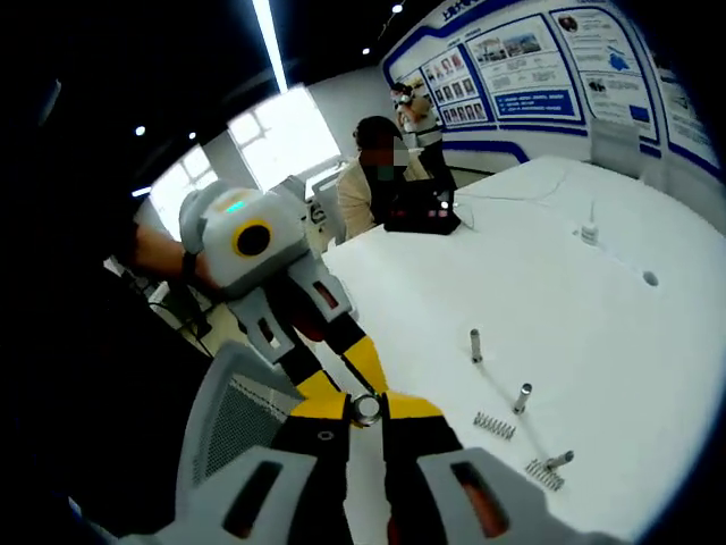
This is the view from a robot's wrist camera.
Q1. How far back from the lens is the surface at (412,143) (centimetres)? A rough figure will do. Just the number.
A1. 214

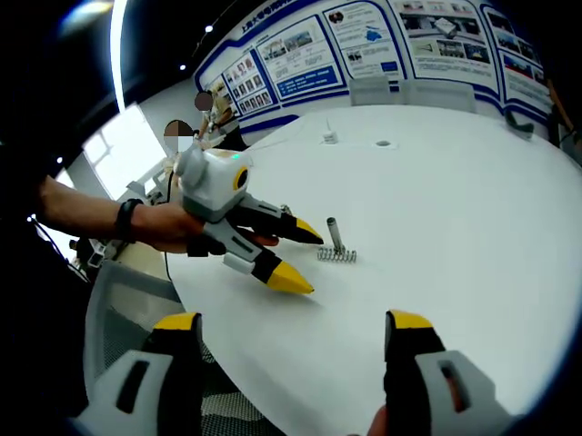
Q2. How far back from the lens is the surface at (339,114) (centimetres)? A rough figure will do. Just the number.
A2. 86

